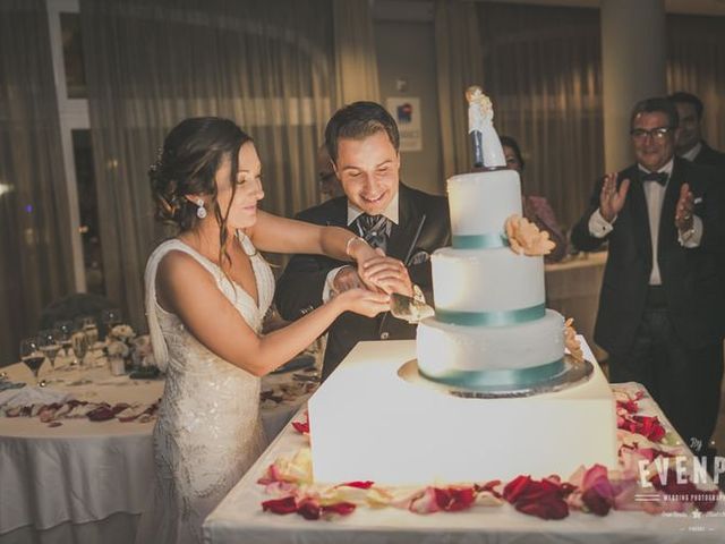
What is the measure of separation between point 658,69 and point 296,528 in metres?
5.75

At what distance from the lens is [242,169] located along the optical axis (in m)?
2.21

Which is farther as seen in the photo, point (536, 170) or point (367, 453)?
point (536, 170)

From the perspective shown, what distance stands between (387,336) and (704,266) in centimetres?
213

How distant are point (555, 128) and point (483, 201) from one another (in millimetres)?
7438

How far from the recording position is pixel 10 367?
426 cm

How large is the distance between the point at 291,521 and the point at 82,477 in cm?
157

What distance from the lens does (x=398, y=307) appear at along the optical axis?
6.86 feet

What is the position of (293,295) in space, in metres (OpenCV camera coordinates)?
(-0.22, 0.08, 2.56)

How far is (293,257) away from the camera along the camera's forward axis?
2699mm

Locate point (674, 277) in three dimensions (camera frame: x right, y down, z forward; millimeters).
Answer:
(1565, 26, 3914)

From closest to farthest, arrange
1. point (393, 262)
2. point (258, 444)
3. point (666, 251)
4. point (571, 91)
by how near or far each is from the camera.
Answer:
point (393, 262)
point (258, 444)
point (666, 251)
point (571, 91)

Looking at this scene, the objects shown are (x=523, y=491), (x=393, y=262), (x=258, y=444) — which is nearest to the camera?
(x=523, y=491)

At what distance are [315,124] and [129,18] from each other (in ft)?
6.33

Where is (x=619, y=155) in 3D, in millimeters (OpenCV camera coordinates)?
(2137, -967, 6500)

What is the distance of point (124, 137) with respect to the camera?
6.88 meters

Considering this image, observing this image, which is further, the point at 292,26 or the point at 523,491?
the point at 292,26

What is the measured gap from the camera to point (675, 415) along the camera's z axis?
4.03 meters

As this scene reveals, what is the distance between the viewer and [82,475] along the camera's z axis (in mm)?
2840

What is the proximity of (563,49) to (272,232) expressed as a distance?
277 inches

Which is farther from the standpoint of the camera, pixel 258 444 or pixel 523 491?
pixel 258 444

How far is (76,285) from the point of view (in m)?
6.88

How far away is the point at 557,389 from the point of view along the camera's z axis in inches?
65.2
